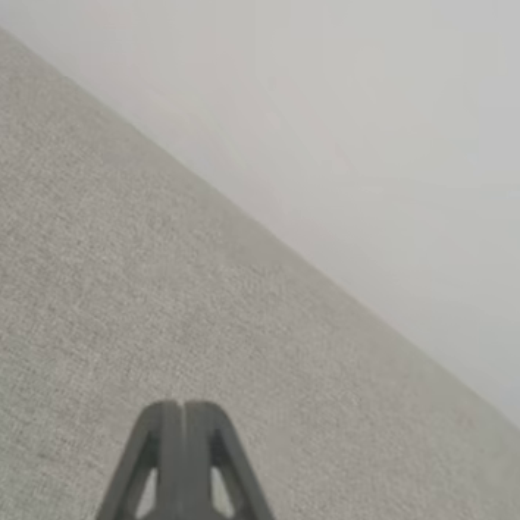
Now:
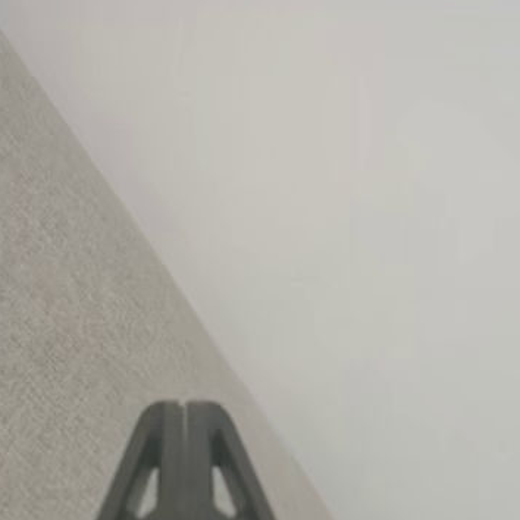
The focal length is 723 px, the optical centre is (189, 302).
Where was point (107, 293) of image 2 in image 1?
[226, 269]
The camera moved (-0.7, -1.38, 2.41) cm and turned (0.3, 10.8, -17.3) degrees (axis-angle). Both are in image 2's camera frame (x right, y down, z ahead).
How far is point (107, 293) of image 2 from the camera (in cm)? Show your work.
Match in image 1: (226, 269)
Lens distortion: small
With the camera's turn undone = (226, 269) rotated by (-0.3, -10.8, 17.3) degrees = (99, 265)
Shift in y = 265 - 293 = -28 px
Pixels from centre = 265 - 302 = -37 px
Depth = (focal length * move down - pixels from centre * move ahead) / shift = (723 * (-1.38) - (-37) * 2.41) / (-28) = (-997.74 - (-89.17)) / (-28) = -908.57 / (-28) = 32.4 cm
